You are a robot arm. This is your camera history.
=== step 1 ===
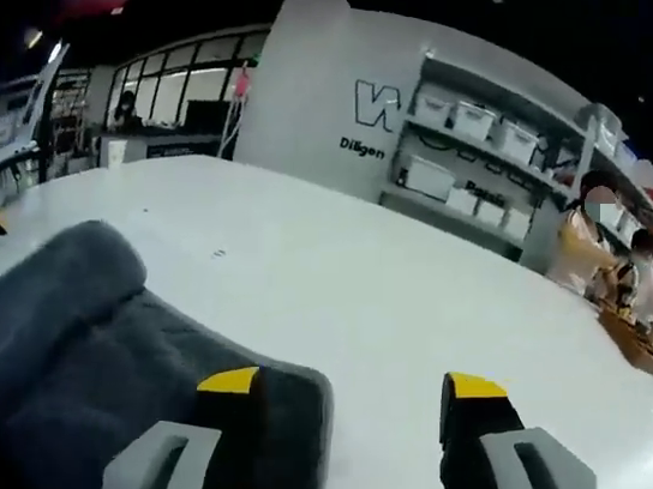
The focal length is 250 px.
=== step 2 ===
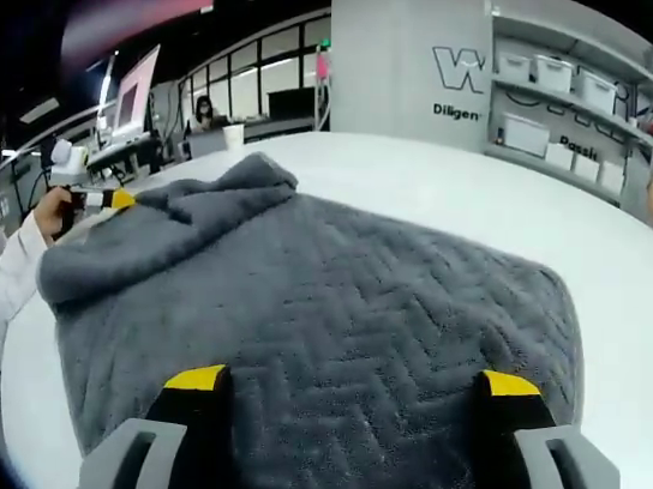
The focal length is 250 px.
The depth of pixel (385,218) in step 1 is 68 cm.
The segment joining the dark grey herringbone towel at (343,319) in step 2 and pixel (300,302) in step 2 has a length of 3 cm.
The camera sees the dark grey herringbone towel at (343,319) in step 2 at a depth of 15 cm.
